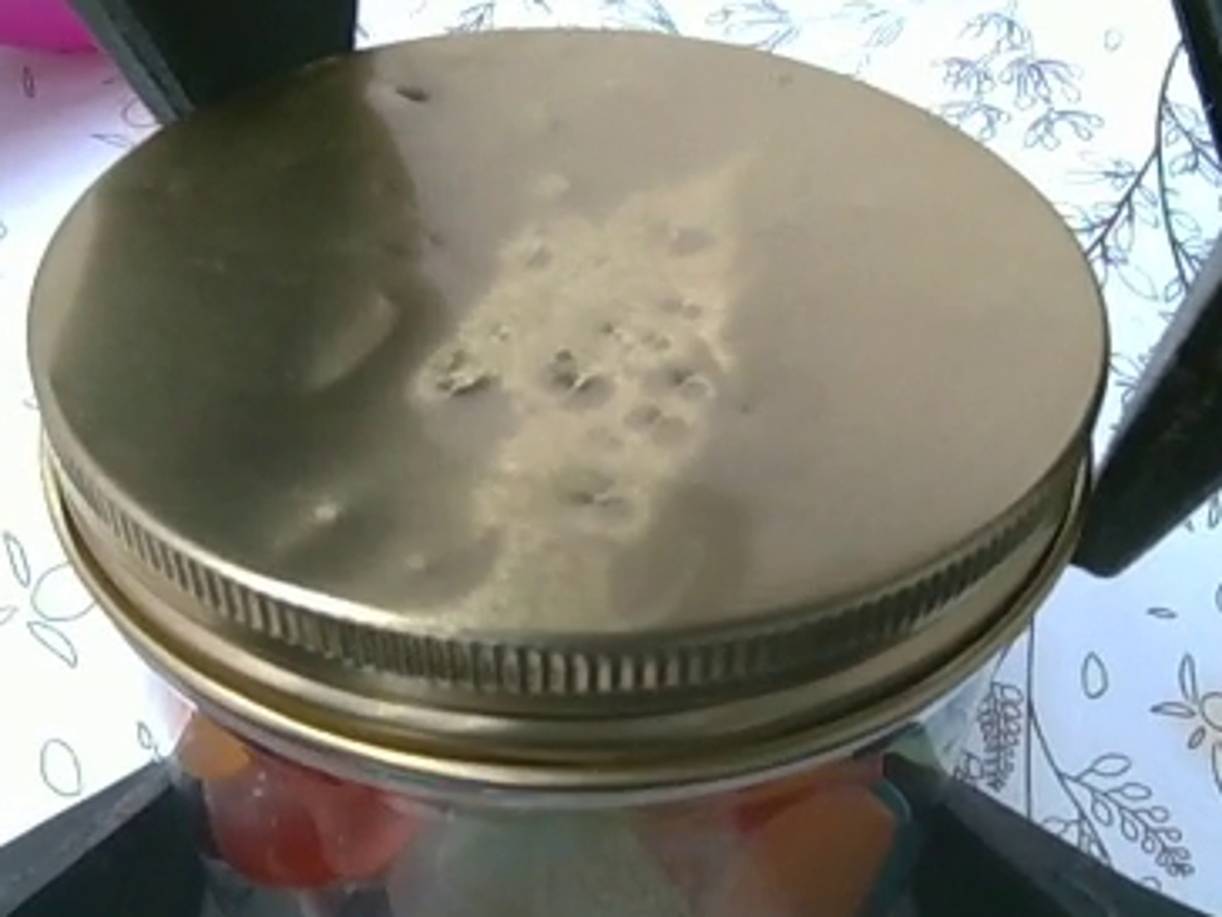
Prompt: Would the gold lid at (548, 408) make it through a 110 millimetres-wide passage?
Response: Yes.

